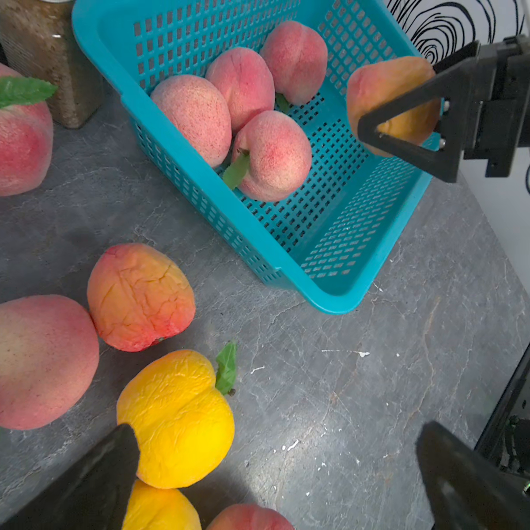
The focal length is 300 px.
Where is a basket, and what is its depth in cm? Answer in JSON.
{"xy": [313, 241], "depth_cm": 34.3}
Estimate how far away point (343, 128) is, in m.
0.430
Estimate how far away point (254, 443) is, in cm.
26.4
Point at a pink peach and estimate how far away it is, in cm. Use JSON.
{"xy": [293, 52], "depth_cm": 32.9}
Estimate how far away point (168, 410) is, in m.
0.180
